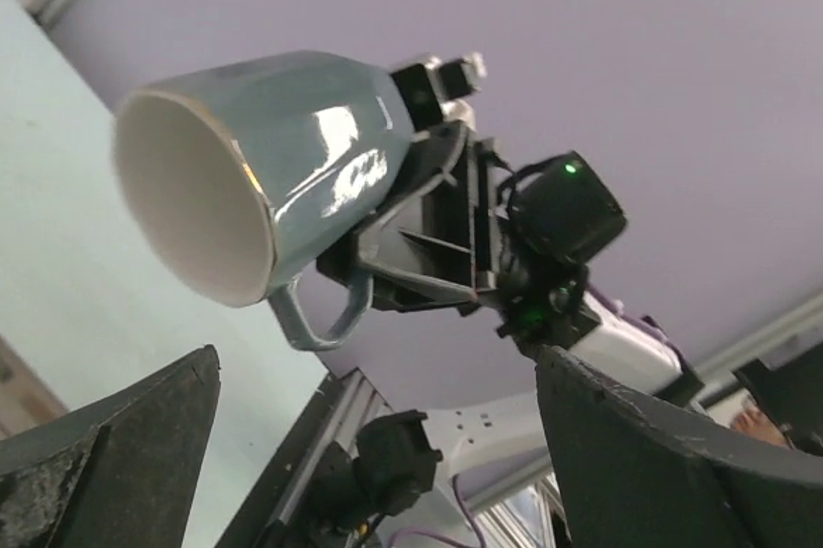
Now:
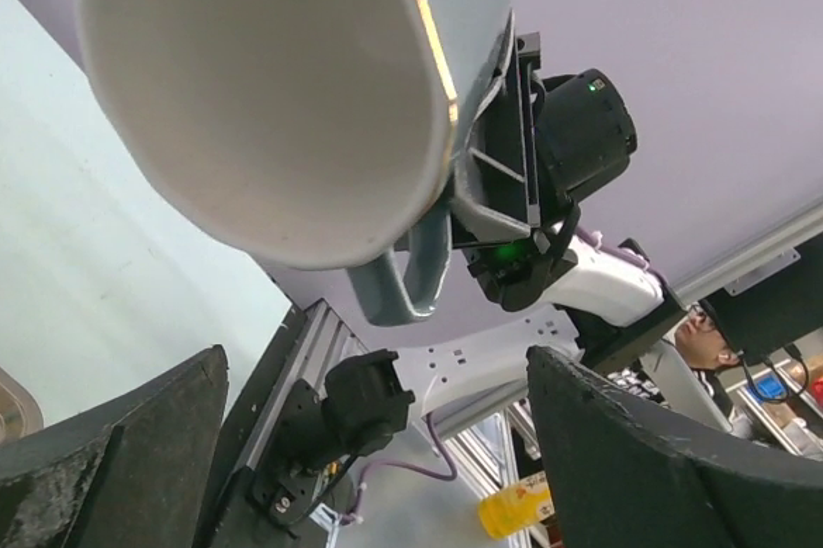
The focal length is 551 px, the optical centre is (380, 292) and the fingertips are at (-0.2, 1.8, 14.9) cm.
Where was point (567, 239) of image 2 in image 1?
[575, 300]
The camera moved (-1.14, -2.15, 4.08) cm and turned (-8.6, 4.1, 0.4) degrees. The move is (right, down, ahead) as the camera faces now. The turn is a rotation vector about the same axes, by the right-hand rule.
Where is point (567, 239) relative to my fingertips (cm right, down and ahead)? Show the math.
In image 1: (575, 300)
Lens distortion: small
Without the rotation = (575, 300) rotated by (8.6, -4.1, -0.4) degrees = (533, 216)
Disparity in x = 533 - 567 = -34 px
Pixels from centre = 533 - 380 = 153 px
Depth = (focal length * move right - pixels from centre * move ahead) / disparity = (551 * (-1.14) - 153 * 4.08) / (-34) = (-628.14 - 624.24) / (-34) = -1252.38 / (-34) = 36.8 cm
Right of the camera = (x - centre x) * depth / focal length = (567 - 380) * 36.8 / 551 = 12.5 cm
Down from the camera = (y - centre y) * depth / focal length = (239 - 292) * 36.8 / 551 = -3.5 cm
Offset = (right, down, depth) - fingertips = (12.5, -3.5, 36.8) - (-0.2, 1.8, 14.9) = (12.7, -5.3, 21.9) cm
Is that point where the fingertips would close? no
